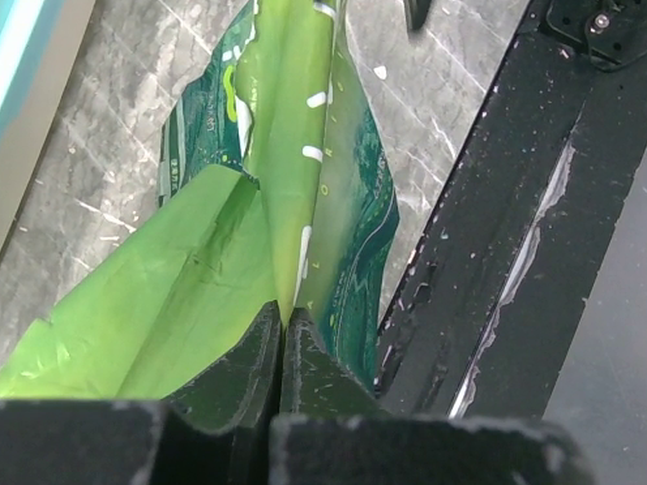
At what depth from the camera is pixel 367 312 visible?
0.814 feet

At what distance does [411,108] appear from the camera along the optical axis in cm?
35.4

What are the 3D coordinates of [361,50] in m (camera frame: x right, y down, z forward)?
(0.027, -0.133, 0.358)

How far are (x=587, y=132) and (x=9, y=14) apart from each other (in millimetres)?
353

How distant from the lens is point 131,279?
0.17m

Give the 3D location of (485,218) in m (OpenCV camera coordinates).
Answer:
(0.109, -0.016, 0.345)

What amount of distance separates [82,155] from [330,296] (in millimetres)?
222

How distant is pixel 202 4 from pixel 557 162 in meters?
0.27

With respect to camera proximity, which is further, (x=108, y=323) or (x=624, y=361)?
(x=624, y=361)

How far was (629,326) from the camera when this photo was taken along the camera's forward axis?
340 mm

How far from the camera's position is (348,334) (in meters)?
0.23

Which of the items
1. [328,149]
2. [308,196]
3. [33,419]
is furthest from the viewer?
[328,149]

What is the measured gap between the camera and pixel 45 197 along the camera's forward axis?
322 mm

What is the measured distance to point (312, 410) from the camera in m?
0.08

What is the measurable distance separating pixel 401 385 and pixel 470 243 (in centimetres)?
10.4

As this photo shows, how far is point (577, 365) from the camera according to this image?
333 mm

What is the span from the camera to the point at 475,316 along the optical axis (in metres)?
0.33

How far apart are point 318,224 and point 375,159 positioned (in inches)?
2.12

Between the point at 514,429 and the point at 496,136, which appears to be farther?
the point at 496,136

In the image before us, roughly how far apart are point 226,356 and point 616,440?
0.33 meters

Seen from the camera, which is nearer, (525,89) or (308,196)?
(308,196)

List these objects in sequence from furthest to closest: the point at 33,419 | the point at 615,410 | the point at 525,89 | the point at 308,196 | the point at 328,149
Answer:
the point at 525,89, the point at 615,410, the point at 328,149, the point at 308,196, the point at 33,419

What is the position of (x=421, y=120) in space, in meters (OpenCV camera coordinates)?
(0.067, -0.083, 0.353)
